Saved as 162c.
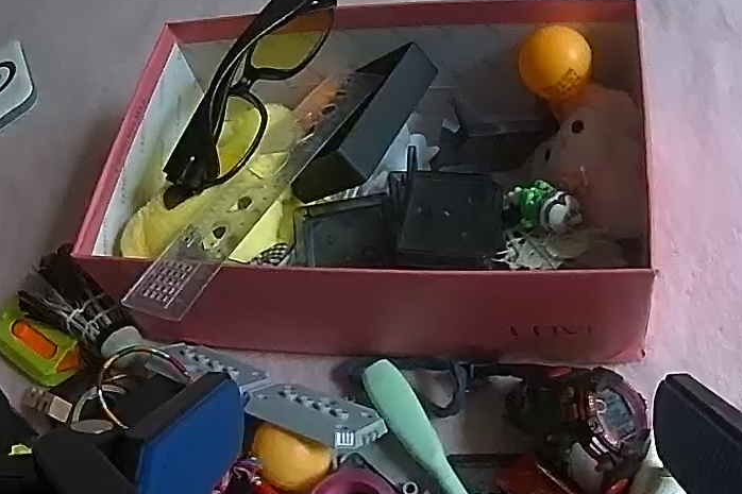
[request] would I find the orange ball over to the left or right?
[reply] right
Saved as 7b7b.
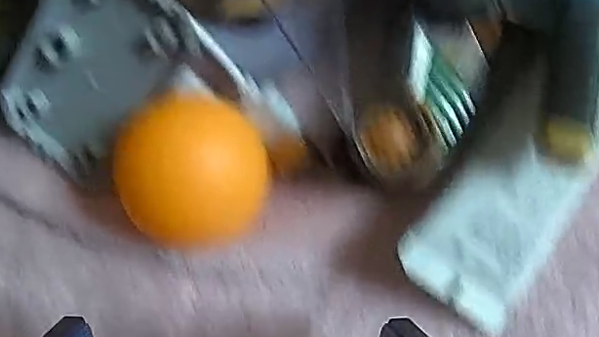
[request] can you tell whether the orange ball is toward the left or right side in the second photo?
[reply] left
